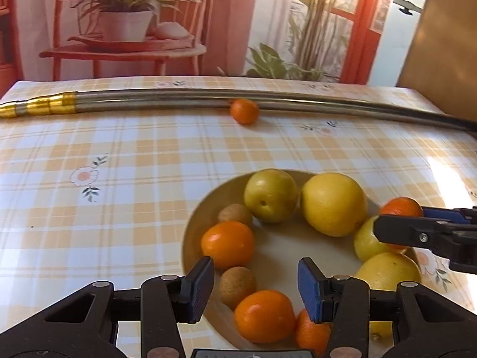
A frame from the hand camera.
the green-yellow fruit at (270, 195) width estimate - 46 mm.
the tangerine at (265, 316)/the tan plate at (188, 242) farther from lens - The tan plate.
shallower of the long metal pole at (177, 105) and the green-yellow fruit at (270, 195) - The green-yellow fruit.
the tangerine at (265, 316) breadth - 36 mm.
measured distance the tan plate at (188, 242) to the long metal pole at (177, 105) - 243 mm.
